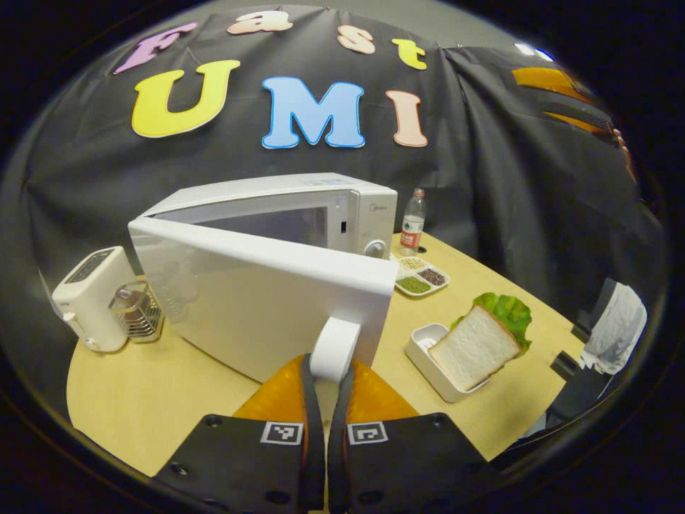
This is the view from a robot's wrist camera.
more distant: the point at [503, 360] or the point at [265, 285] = point at [503, 360]
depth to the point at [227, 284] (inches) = 6.4
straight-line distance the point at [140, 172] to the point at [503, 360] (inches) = 34.8
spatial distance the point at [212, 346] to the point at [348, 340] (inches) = 9.7
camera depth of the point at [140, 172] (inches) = 15.4
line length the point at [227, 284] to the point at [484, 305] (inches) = 12.6
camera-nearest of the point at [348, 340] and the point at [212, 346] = point at [348, 340]
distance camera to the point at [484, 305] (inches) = 10.9
